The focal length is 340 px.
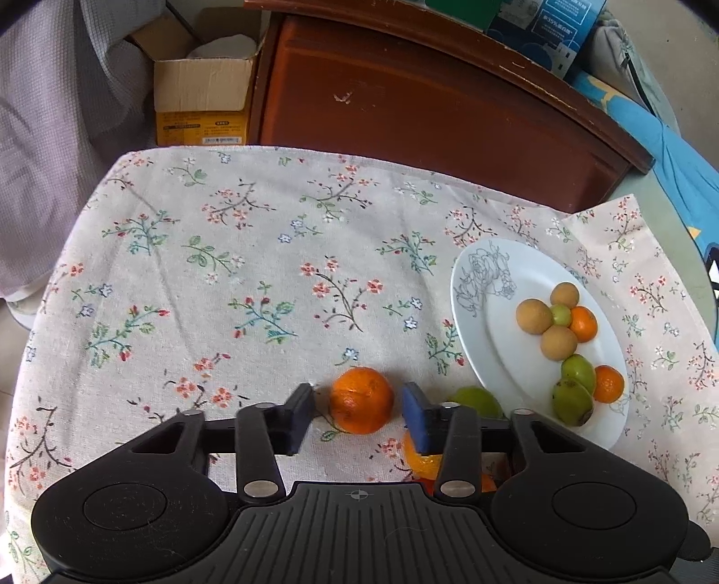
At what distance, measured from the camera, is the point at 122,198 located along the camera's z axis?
0.669ft

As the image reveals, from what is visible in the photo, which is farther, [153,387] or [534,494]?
[153,387]

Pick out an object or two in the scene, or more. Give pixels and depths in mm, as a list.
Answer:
- plate (477, 288): 243 mm

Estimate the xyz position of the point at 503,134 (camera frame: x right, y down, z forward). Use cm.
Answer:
(14.5, -17.9, 28.4)

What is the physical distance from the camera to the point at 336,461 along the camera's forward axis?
156mm

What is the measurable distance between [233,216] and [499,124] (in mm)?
261

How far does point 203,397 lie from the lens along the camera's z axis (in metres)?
0.153

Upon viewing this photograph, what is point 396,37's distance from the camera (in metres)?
0.197

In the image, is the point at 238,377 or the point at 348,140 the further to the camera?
the point at 348,140

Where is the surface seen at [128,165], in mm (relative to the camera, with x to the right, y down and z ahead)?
(-202, -126, 220)

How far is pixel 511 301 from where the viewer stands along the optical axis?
0.846 feet

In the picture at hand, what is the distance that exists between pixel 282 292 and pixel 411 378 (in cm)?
9.5

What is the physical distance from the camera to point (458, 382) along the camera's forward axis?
205mm

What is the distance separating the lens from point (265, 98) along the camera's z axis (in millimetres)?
241

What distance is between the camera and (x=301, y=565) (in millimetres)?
41

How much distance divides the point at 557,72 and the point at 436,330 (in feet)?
1.616

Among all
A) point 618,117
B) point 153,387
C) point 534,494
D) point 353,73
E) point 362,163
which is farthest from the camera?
point 618,117

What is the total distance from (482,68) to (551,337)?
0.226 meters
